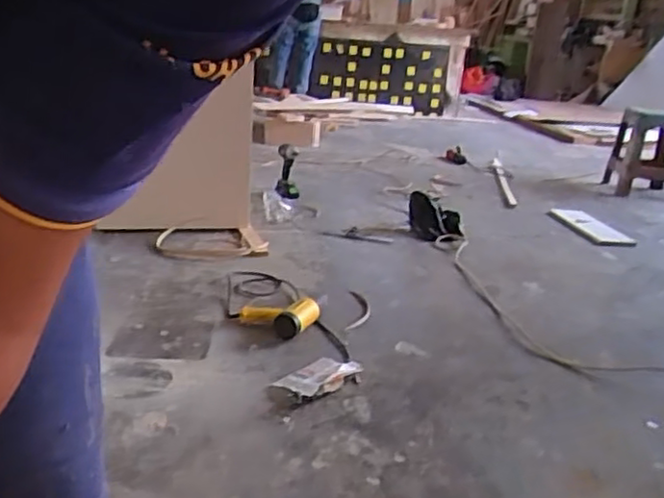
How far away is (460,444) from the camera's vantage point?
1429mm

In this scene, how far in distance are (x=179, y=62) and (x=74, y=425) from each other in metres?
0.32

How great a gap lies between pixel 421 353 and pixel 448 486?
1.723 feet

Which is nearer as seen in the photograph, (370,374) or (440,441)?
(440,441)

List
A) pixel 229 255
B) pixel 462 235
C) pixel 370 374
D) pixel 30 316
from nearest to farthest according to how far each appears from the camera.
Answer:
1. pixel 30 316
2. pixel 370 374
3. pixel 229 255
4. pixel 462 235

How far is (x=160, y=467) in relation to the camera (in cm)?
125.6

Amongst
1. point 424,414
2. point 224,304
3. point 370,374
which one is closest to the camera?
point 424,414

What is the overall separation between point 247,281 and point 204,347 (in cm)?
41.1

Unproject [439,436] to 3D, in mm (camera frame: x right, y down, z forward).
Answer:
(211, 370, 1352)

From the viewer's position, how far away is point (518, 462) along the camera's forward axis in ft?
4.23

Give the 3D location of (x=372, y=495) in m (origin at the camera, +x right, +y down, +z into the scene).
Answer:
(0.070, 0.422, 1.177)

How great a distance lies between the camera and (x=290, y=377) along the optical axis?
1553 millimetres

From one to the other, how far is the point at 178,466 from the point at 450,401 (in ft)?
2.14

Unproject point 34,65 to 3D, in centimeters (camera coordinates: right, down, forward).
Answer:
(-9.7, -5.9, 22.3)

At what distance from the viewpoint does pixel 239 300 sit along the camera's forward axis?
1.93 metres

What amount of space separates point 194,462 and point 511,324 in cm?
98.7

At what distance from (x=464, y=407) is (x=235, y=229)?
3.980ft

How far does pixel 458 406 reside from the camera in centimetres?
155.2

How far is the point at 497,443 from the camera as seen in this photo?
4.439 ft

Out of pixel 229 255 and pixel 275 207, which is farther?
pixel 275 207

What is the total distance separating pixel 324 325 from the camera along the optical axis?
5.959ft

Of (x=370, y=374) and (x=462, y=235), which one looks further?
(x=462, y=235)

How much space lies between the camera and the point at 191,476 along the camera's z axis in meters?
1.23
